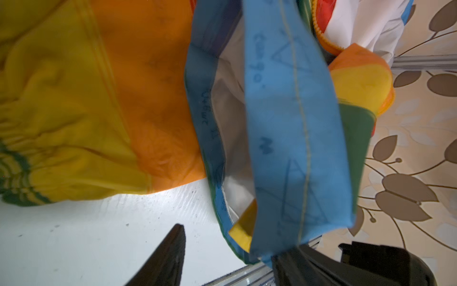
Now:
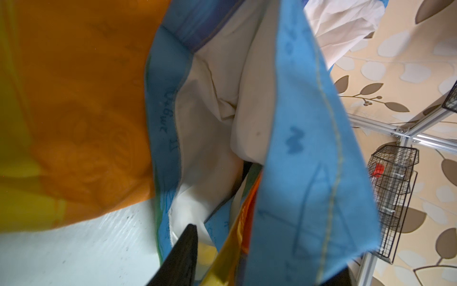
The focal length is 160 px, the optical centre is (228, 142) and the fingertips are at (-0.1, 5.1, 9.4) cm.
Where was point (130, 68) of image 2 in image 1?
[173, 82]
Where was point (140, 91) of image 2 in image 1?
[184, 97]
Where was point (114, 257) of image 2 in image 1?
[188, 221]
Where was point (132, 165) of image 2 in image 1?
[186, 151]
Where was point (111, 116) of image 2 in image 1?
[169, 119]
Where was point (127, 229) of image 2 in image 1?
[193, 201]
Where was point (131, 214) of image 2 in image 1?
[195, 190]
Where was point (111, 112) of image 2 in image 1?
[168, 116]
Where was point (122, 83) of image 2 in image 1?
[170, 94]
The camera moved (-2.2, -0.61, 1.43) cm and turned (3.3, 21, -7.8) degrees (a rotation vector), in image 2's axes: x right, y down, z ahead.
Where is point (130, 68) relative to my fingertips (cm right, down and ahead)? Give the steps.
Same point in image 1: (173, 82)
Lens distortion: small, but non-square pixels can throw off triangulation
Depth ≈ 8.0 cm
Right of the camera ≈ -4.9 cm
Down from the camera ≈ -3.5 cm
Offset = (right, down, depth) − fingertips = (-4.9, -3.5, 8.0) − (-0.1, 5.1, 9.4) = (-4.8, -8.6, -1.4) cm
Between the fingers? no
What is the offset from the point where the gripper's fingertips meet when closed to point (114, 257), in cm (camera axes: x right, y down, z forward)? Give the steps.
Same point in image 1: (188, 221)
Lens distortion: small
Corrected for the turn = (188, 221) rotated by (-3.3, -21, 7.8) degrees = (98, 238)
Disparity in y = 238 − 257 = -19 px
Pixels from centre = 238 − 142 = 96 px
Depth = (focal length × move down − pixels from centre × move ahead) / disparity = (160 × (-0.61) − 96 × 1.43) / (-19) = (-97.6 − 137.28) / (-19) = -234.88 / (-19) = 12.4 cm
Right of the camera ≈ -8.9 cm
Down from the camera ≈ 8.3 cm
Offset = (right, down, depth) − fingertips = (-8.9, 8.3, 12.4) − (-0.1, 5.1, 9.4) = (-8.8, 3.2, 3.0) cm
Between the fingers? no
